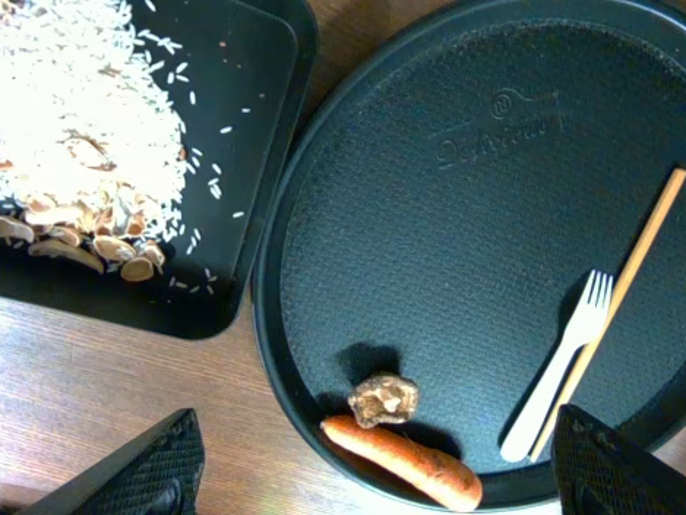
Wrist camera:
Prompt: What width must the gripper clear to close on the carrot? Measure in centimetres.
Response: 2.5 centimetres

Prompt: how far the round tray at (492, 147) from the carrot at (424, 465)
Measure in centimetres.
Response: 22.1 centimetres

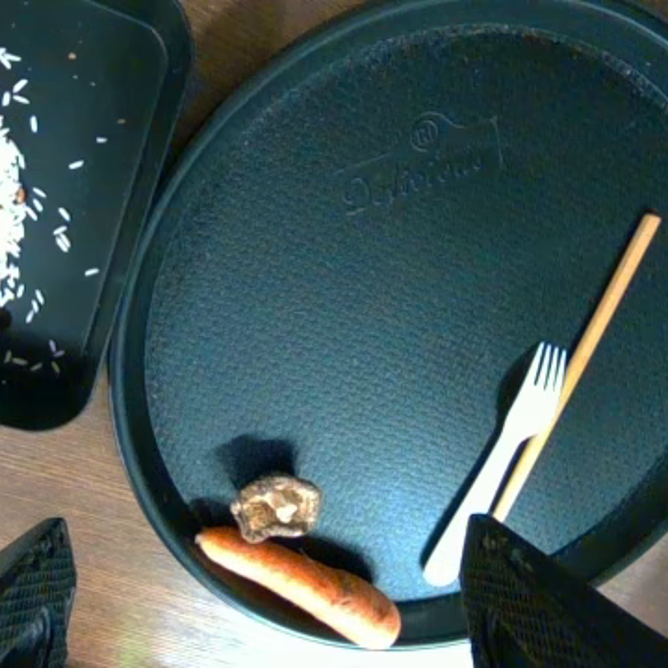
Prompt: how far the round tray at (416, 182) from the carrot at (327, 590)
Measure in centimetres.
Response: 22.3 centimetres

